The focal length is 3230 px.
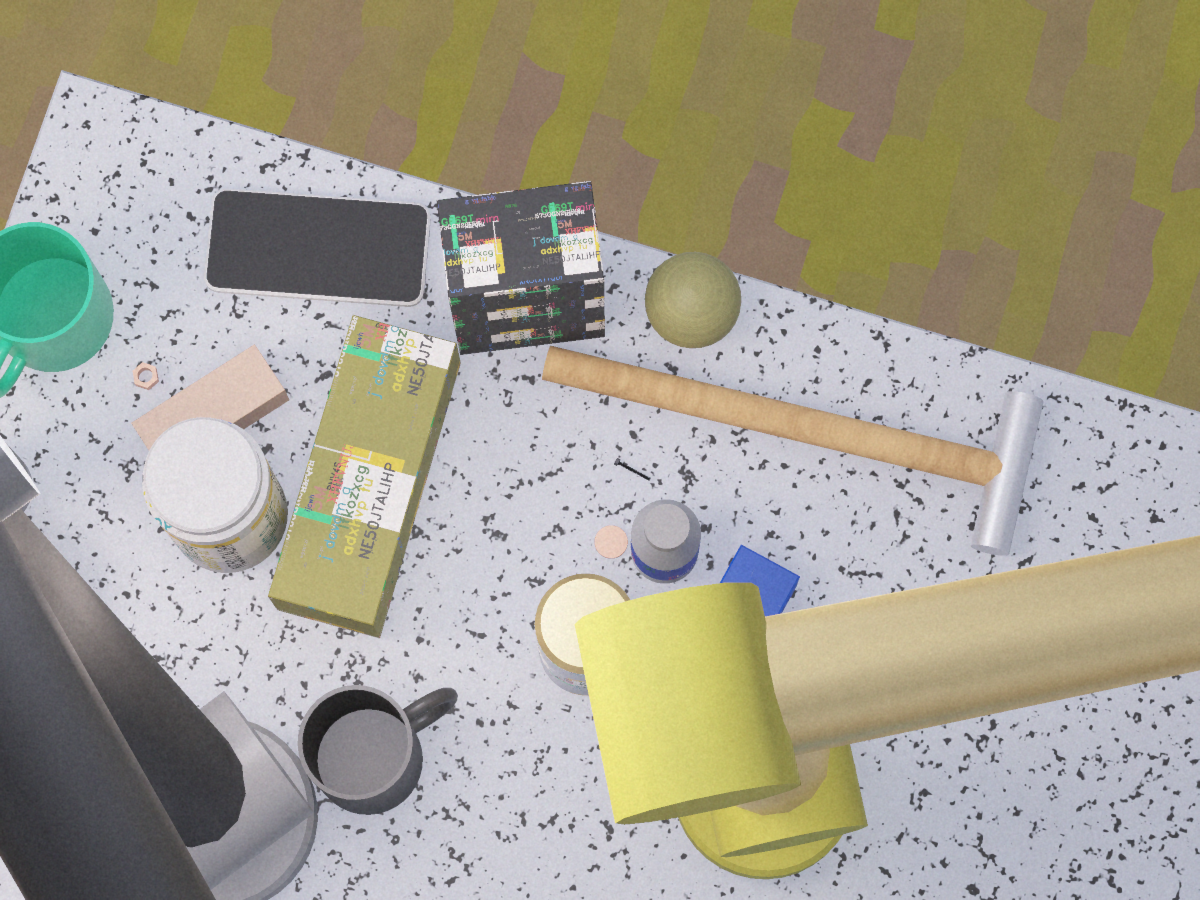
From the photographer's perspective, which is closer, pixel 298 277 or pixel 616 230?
pixel 298 277

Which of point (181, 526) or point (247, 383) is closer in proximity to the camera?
point (181, 526)

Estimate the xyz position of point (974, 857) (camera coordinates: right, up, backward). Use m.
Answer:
(0.253, -0.275, -2.181)

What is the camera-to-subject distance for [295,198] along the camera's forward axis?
2.265 meters

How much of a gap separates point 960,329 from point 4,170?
35.73 inches

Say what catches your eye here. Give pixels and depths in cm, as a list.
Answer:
- nut [140, 370]: 224.4 cm
- jar [215, 494]: 207.8 cm

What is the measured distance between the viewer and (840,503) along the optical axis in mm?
2229

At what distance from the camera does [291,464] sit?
7.337ft

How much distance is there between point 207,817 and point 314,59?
1.224 metres

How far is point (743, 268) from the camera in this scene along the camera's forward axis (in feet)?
9.891

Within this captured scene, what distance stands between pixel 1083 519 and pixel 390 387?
1.591 ft

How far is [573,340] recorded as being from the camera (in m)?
2.250

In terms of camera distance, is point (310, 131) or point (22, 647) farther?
point (310, 131)

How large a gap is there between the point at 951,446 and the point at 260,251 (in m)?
0.499

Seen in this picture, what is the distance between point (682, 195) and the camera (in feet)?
9.937

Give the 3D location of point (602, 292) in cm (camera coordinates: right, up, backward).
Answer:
(0.2, 10.4, -212.6)

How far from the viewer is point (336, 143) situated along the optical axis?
119.70 inches

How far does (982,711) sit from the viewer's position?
65.56 inches
